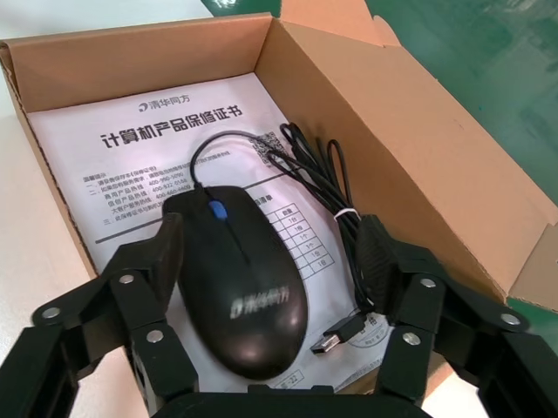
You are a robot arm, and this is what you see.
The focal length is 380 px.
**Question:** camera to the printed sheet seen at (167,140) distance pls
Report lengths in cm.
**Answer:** 24.2

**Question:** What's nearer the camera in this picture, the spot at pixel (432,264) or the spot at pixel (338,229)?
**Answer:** spot at pixel (432,264)

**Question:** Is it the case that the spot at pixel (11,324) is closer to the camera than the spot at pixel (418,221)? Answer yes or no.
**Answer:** Yes

